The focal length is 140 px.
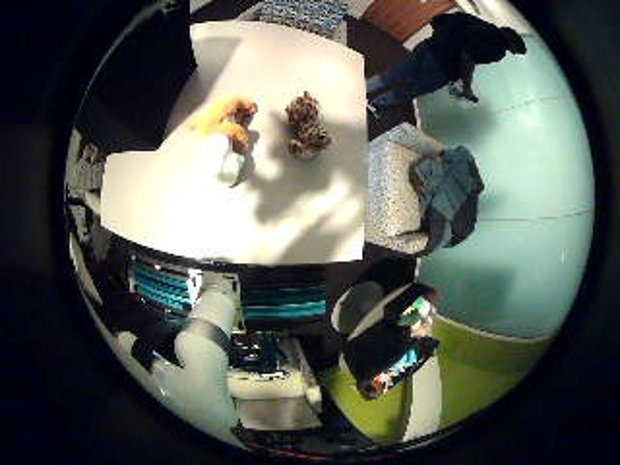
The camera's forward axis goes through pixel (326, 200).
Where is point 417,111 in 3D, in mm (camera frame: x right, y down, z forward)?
(1412, -1382, 1867)

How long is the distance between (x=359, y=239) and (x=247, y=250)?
27.7 centimetres

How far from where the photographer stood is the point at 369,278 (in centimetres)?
133.7

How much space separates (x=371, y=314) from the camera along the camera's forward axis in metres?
0.733

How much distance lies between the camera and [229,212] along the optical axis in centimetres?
25.9

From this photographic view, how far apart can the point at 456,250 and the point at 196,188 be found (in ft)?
6.823

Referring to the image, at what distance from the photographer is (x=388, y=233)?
87.6 cm

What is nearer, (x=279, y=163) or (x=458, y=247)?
(x=279, y=163)

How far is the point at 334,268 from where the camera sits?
119.1cm

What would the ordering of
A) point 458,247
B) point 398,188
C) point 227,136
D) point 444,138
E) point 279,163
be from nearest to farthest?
1. point 227,136
2. point 279,163
3. point 398,188
4. point 458,247
5. point 444,138

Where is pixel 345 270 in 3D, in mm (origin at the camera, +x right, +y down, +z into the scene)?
(156, 652, 1238)

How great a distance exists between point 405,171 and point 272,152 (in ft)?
3.094

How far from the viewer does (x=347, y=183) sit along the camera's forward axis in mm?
378

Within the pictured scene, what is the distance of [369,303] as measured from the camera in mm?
1286

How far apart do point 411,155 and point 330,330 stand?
1.748 metres

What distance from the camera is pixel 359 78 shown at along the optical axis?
16.98 inches

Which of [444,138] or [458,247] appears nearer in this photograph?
[458,247]

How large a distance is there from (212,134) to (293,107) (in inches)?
6.79

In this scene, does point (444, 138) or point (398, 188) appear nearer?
point (398, 188)

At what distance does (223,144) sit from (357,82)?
0.483m

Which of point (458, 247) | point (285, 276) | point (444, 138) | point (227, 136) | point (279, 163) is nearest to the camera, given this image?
point (227, 136)

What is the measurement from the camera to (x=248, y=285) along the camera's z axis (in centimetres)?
29.8

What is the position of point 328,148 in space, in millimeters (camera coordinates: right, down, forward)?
(-1, -128, 360)
